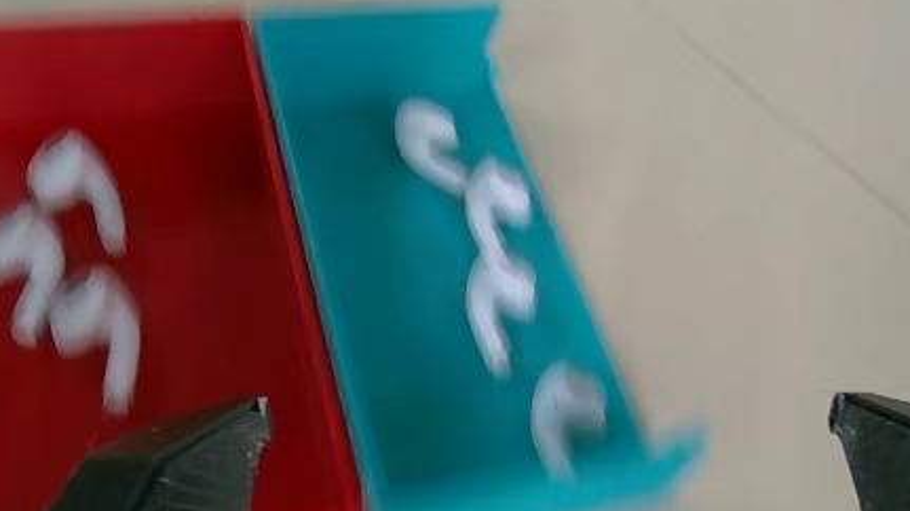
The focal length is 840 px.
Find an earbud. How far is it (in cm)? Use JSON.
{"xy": [66, 174], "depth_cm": 21.6}
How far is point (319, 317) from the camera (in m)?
0.19
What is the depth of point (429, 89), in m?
0.26
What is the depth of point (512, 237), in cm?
23.8
